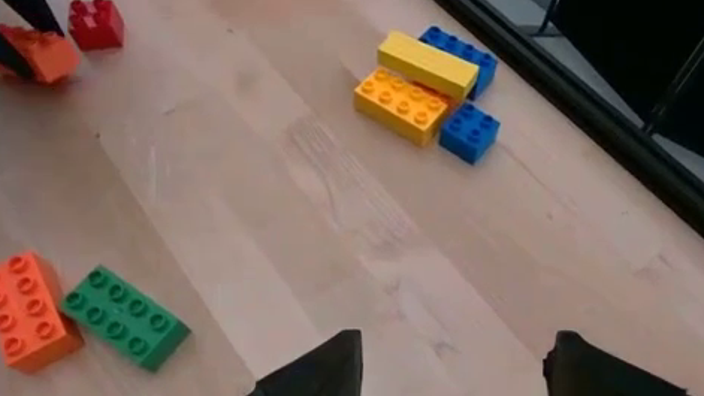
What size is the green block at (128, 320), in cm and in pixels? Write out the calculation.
Actual size ≈ 6.7 cm
Edge pixels: (78, 285), (172, 351)
Size in pixels = √((172 - 78)² + (351 - 285)²) = 115 px
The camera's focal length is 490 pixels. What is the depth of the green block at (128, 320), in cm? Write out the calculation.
Depth = focal length × actual size / size in pixels = 490 × 6.7 / 115 = 28.5 cm
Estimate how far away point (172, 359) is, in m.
0.28
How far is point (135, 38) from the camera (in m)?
0.39
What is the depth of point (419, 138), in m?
0.36
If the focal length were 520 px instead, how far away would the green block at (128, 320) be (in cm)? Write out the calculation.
Depth = focal length × actual size / size in pixels = 520 × 6.7 / 115 = 30.3 cm
